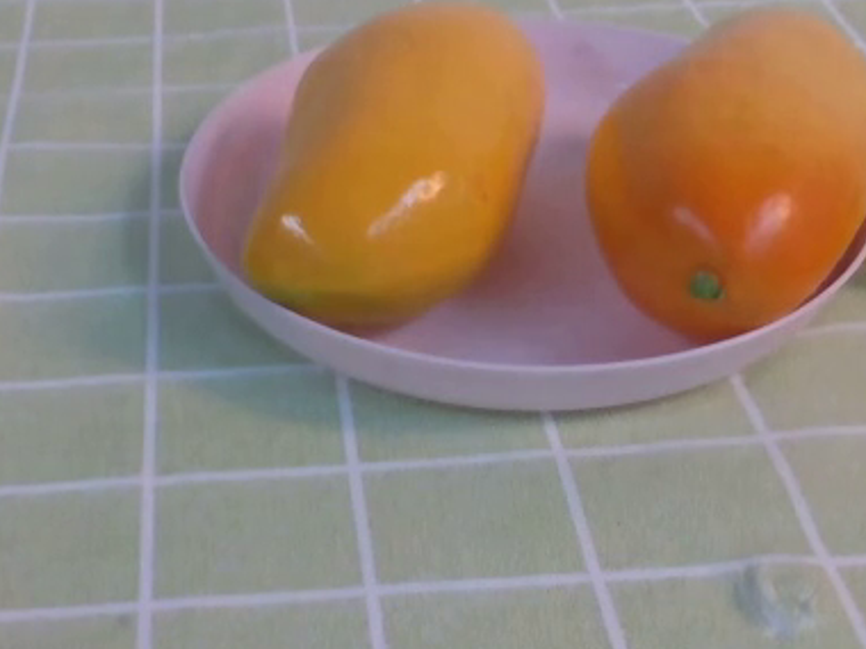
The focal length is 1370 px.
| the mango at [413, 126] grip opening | 6.3 cm. |
